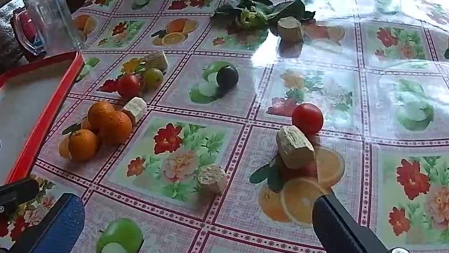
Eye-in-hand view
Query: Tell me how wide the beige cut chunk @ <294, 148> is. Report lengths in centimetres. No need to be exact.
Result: approx. 3 centimetres
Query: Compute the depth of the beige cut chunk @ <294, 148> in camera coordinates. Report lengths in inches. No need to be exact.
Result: approx. 9 inches
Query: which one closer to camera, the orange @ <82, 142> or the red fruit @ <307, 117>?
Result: the red fruit
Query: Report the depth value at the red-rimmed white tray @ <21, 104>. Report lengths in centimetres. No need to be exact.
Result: approx. 42 centimetres
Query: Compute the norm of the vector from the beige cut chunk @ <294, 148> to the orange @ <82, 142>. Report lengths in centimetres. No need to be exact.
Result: approx. 21 centimetres
